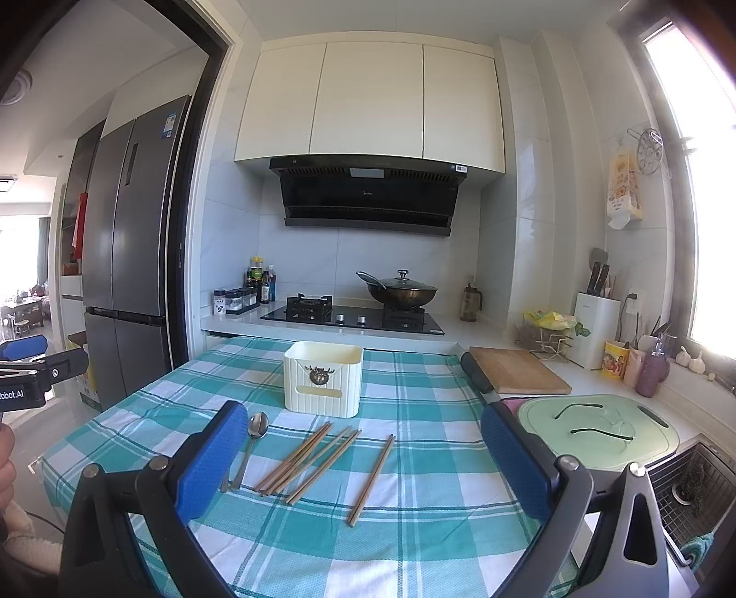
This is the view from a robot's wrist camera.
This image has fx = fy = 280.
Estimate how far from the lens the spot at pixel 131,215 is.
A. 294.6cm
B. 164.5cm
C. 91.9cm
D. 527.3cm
C

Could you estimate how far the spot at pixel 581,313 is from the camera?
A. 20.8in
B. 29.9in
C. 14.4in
B

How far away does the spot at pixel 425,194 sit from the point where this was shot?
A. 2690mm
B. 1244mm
B

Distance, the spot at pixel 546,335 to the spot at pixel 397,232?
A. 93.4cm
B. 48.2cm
A

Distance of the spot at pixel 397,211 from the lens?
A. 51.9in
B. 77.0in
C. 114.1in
A

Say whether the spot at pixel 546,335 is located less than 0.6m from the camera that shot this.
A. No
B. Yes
A

